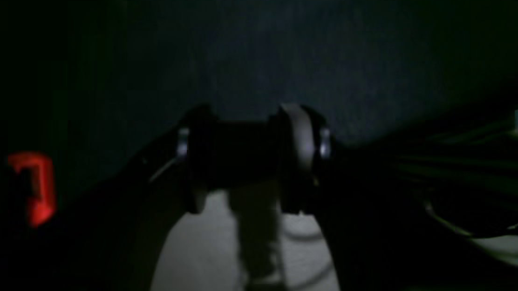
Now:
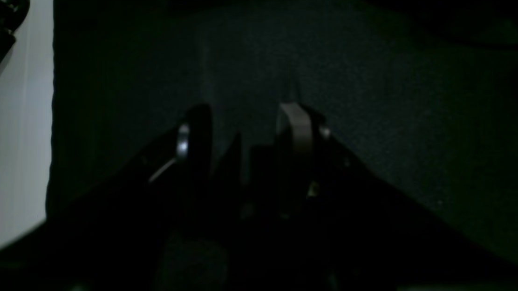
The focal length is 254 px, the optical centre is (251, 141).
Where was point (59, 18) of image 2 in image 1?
out of view
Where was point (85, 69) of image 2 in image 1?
out of view
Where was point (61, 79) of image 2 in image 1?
out of view
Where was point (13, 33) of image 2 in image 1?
out of view
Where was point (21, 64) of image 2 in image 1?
out of view
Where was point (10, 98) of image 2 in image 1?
out of view
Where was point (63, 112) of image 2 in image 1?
out of view
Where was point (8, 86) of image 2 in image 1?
out of view
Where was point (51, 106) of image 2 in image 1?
out of view
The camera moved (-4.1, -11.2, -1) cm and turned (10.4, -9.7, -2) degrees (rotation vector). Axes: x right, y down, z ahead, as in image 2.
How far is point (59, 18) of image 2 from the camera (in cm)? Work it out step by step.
Same point in image 1: out of view, so can't triangulate
Depth by eye: about 38.4 cm
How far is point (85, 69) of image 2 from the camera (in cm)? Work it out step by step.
Same point in image 1: out of view, so can't triangulate
Depth by eye: about 33.0 cm
